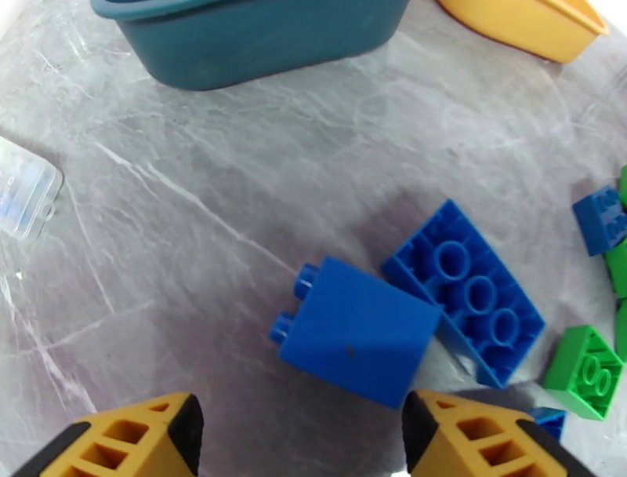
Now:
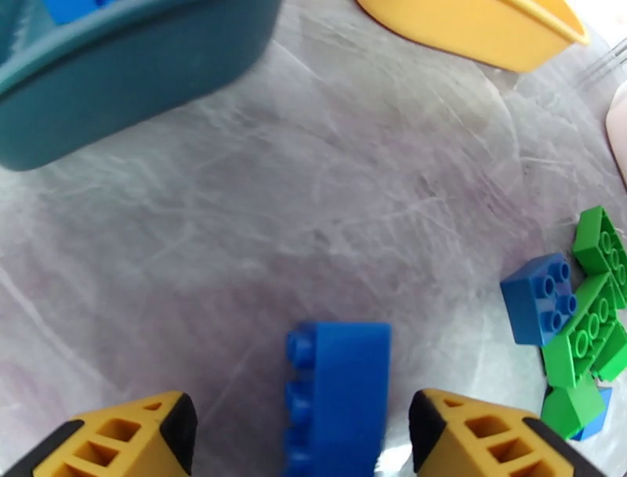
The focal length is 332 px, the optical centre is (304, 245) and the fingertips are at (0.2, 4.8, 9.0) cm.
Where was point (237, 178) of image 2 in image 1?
[389, 109]
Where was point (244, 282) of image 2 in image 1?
[404, 177]
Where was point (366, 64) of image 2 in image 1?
[458, 49]
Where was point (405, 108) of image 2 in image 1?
[490, 80]
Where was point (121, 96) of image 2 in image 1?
[311, 36]
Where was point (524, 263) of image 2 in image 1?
[585, 196]
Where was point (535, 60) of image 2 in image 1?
[572, 52]
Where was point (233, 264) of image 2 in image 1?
[395, 164]
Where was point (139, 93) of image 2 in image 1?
[323, 37]
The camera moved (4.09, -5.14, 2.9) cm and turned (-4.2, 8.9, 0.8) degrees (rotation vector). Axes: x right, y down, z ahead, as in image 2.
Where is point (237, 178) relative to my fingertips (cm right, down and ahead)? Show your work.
Match in image 1: (389, 109)
Lens distortion: too large to triangulate
Depth by eye ≈ 11.3 cm
Right of the camera ≈ -2.4 cm
Down from the camera ≈ -2.4 cm
Offset = (right, down, depth) - fingertips = (-2.4, -2.4, 11.3) - (0.2, 4.8, 9.0) = (-2.6, -7.2, 2.3) cm
Is that point where the fingertips would close? no
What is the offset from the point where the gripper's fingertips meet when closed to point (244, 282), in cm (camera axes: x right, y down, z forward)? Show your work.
Match in image 1: (404, 177)
Lens distortion: small
With the camera's turn undone = (404, 177) rotated by (4.2, -8.9, -0.8) degrees = (350, 153)
Parallax in y = 153 - 282 = -129 px
Pixels from centre = 153 - 245 = -92 px
Depth = (focal length × move down - pixels from centre × move ahead) / parallax = (332 × (-5.14) - (-92) × 2.9) / (-129) = (-1706.48 - (-266.8)) / (-129) = -1439.68 / (-129) = 11.2 cm
Right of the camera = (x - centre x) × depth / focal length = (244 - 304) × 11.2 / 332 = -2.0 cm
Down from the camera = (y - centre y) × depth / focal length = (282 - 245) × 11.2 / 332 = 1.2 cm
Offset = (right, down, depth) - fingertips = (-2.0, 1.2, 11.2) - (0.2, 4.8, 9.0) = (-2.2, -3.6, 2.2) cm
Is that point where the fingertips would close? no
